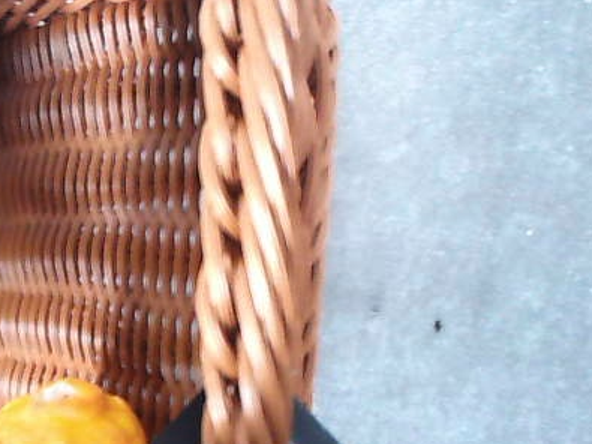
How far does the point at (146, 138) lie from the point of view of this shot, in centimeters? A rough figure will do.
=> 21
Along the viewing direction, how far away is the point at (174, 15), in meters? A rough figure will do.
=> 0.21
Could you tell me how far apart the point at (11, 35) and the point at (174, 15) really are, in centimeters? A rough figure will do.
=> 7
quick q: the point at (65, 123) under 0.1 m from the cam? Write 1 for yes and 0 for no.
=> 0
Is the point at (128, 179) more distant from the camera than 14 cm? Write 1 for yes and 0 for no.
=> 1
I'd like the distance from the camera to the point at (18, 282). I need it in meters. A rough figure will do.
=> 0.22
